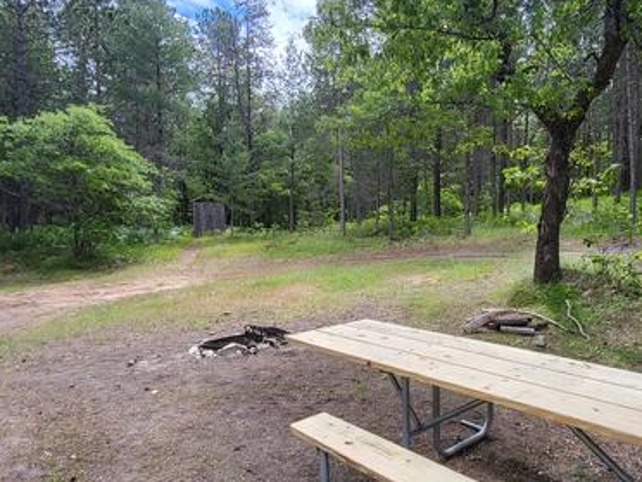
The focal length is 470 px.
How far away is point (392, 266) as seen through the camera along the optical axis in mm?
11059

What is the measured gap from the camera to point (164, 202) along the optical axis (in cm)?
1630

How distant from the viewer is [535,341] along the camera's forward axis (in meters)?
4.74

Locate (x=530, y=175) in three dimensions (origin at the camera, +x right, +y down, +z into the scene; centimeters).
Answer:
(286, -86, 618)

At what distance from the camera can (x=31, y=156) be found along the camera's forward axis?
44.4ft

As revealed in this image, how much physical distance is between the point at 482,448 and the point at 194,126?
81.4 ft

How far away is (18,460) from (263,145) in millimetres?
22100

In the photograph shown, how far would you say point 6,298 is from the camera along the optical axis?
10.6 metres

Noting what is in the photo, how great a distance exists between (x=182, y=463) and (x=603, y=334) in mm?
4248

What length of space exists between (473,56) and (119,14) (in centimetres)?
2304

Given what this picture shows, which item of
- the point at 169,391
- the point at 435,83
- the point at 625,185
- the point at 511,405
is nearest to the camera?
the point at 511,405

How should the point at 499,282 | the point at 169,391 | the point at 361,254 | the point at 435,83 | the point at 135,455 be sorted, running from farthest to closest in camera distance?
the point at 361,254
the point at 499,282
the point at 435,83
the point at 169,391
the point at 135,455

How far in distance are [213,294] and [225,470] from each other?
637 centimetres

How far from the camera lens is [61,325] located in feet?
24.4

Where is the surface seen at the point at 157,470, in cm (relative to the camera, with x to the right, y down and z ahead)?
(-102, 149, 305)

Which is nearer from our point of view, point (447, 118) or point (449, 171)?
point (447, 118)

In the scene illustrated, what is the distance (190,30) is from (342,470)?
28.7 m

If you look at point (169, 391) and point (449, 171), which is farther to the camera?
point (449, 171)

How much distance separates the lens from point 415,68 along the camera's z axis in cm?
612

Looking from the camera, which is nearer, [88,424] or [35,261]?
[88,424]

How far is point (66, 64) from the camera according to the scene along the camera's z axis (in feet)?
80.5

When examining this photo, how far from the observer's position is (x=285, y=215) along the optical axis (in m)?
27.4

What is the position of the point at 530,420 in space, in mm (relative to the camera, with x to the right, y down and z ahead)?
(1574, 1342, 3273)
